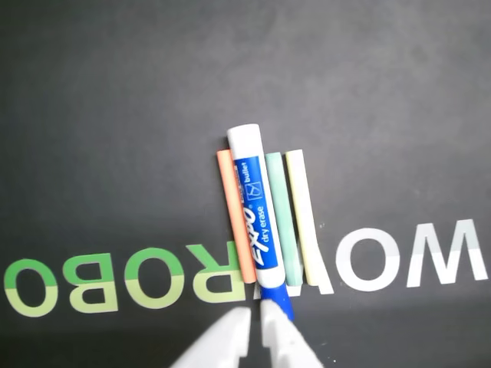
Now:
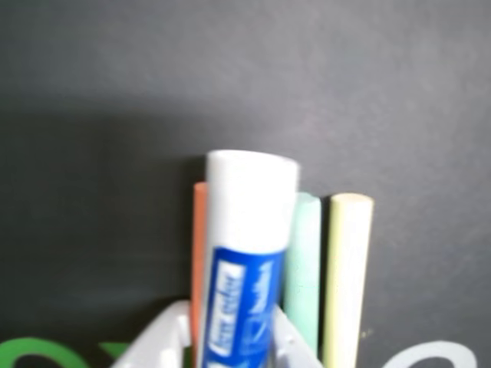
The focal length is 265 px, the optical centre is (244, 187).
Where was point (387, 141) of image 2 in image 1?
[305, 125]
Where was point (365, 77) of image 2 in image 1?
[290, 101]
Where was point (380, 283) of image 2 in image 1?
[321, 194]
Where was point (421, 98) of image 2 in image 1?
[315, 106]
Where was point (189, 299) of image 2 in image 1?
[229, 214]
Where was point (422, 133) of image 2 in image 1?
[320, 120]
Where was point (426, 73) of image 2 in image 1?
[315, 96]
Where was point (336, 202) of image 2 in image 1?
[287, 152]
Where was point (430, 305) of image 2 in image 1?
[351, 205]
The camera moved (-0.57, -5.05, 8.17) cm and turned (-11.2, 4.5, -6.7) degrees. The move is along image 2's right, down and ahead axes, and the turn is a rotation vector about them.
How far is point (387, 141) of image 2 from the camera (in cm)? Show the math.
Match in image 1: (305, 125)
Lens distortion: small
With the camera's turn undone = (305, 125) rotated by (11.2, -4.5, 6.7) degrees = (297, 76)
Shift in x = 297 - 387 = -90 px
Pixels from centre = 297 - 244 = 53 px
Depth = (focal length * move right - pixels from centre * move ahead) / shift = (265 * (-0.57) - 53 * 8.17) / (-90) = (-151.05 - 433.01) / (-90) = -584.06 / (-90) = 6.5 cm
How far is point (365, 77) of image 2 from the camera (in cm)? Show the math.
Match in image 1: (290, 101)
Lens distortion: small
With the camera's turn undone = (290, 101) rotated by (11.2, -4.5, 6.7) degrees = (285, 46)
Shift in x = 285 - 365 = -80 px
Pixels from centre = 285 - 244 = 41 px
Depth = (focal length * move right - pixels from centre * move ahead) / shift = (265 * (-0.57) - 41 * 8.17) / (-80) = (-151.05 - 334.97) / (-80) = -486.02 / (-80) = 6.1 cm
